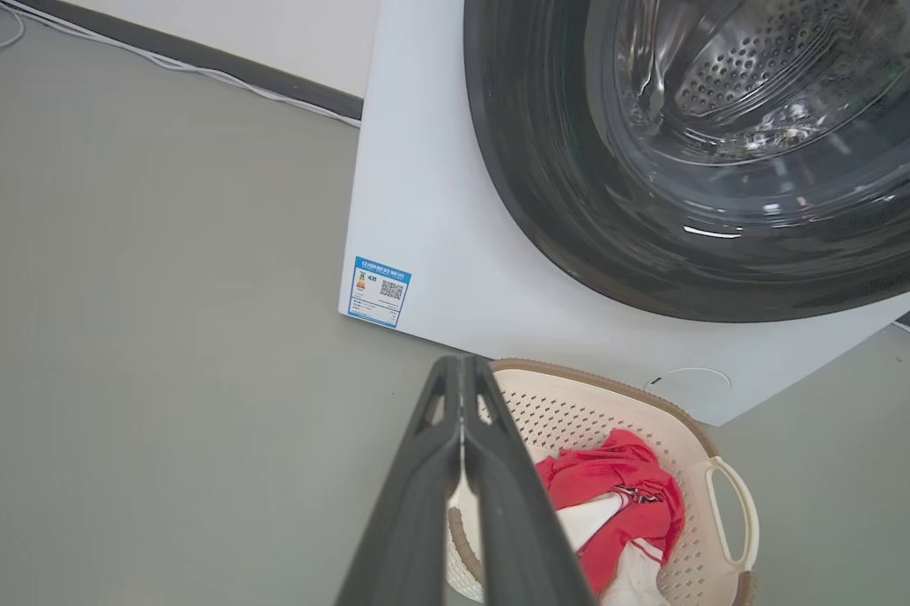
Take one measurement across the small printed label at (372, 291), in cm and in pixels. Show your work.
True size ~ 6.8 cm
Endpoints: (351, 285), (404, 301)
Apparent size = sqrt((404 - 351)**2 + (301 - 285)**2) = 55 px
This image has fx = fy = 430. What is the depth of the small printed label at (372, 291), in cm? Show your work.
Depth = focal length * true size / apparent size = 430 * 6.8 / 55 = 53.2 cm
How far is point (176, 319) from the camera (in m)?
0.54
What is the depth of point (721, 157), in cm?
37.6
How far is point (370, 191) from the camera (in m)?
0.43
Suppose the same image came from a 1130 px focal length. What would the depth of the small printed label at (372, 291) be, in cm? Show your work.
Depth = focal length * true size / apparent size = 1130 * 6.8 / 55 = 139.7 cm
